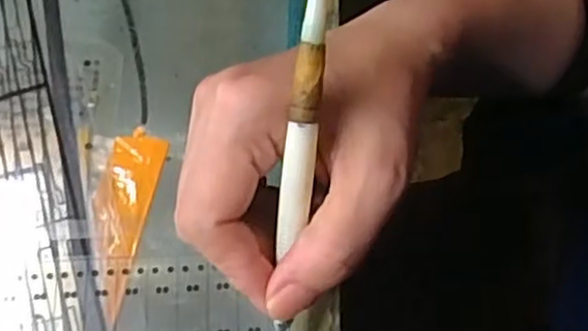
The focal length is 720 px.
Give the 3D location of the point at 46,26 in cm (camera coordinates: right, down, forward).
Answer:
(-10.9, -6.1, 31.9)

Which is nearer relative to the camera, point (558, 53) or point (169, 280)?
point (169, 280)

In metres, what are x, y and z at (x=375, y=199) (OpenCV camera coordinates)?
(0.026, 0.011, 0.226)

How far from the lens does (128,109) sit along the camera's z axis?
492 millimetres

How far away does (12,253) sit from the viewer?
0.275 meters

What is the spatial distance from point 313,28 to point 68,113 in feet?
0.439

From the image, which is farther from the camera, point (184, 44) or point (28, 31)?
point (184, 44)

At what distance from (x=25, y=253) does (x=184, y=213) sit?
3.25 inches

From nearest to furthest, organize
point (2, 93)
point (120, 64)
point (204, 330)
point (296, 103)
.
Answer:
point (296, 103) < point (204, 330) < point (2, 93) < point (120, 64)

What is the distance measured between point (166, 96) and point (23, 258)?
0.798 feet

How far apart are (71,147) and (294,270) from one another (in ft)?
0.384

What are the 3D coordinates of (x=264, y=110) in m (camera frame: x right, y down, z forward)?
(-0.009, -0.017, 0.224)

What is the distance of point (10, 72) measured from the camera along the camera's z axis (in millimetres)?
307

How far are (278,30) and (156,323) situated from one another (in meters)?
0.302

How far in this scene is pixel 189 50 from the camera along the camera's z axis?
515 mm

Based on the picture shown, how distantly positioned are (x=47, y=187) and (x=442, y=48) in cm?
16.2

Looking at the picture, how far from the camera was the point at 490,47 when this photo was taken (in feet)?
0.957

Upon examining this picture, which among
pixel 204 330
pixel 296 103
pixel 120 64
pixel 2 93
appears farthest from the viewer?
pixel 120 64

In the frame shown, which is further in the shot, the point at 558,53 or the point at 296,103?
the point at 558,53

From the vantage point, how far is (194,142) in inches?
9.40

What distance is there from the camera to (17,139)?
29.6cm

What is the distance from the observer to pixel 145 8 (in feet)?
1.712

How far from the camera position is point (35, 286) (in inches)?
10.65
